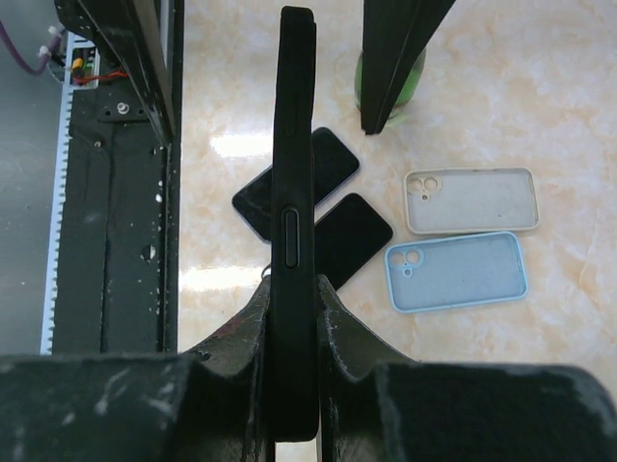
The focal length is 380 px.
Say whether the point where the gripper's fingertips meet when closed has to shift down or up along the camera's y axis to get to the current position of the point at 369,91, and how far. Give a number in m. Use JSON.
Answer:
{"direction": "up", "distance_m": 0.084}

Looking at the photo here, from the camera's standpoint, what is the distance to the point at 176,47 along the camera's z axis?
478 millimetres

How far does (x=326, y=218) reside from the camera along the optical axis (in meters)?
0.428

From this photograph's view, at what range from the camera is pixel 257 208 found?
429 millimetres

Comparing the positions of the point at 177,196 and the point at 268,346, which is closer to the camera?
the point at 268,346

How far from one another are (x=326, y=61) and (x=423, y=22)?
14.64 inches

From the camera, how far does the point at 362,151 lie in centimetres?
45.0

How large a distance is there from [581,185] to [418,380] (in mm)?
517

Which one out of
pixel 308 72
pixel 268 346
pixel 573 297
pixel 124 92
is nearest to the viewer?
pixel 268 346

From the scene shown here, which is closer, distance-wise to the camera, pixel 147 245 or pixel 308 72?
pixel 308 72

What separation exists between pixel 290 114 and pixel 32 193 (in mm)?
450

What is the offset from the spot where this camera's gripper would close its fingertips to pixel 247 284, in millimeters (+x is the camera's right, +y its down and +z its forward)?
(-64, 36, 273)

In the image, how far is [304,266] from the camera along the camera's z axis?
4.13 inches

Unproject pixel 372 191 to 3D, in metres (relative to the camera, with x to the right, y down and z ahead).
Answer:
(0.075, -0.050, 0.441)

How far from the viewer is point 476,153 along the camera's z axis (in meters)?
0.448

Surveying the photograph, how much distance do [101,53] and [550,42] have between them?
0.559 m

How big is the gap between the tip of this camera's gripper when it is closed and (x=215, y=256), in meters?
0.298

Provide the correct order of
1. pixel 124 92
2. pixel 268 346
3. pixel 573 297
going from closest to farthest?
pixel 268 346 < pixel 573 297 < pixel 124 92

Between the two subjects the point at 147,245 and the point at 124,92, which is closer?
the point at 147,245

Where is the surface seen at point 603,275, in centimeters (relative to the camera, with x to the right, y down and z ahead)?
(33.1, 4.7, 41.9)

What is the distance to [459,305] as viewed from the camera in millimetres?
406

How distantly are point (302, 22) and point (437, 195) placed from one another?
33.4 cm

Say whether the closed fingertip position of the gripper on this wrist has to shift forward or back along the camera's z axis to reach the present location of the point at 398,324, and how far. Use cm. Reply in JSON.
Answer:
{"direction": "forward", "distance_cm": 26.3}

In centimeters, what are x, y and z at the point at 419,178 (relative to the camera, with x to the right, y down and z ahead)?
(13.0, -6.5, 44.0)

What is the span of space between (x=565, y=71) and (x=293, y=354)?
0.544m

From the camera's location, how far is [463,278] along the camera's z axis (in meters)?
0.416

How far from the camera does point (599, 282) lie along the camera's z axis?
41.8 cm
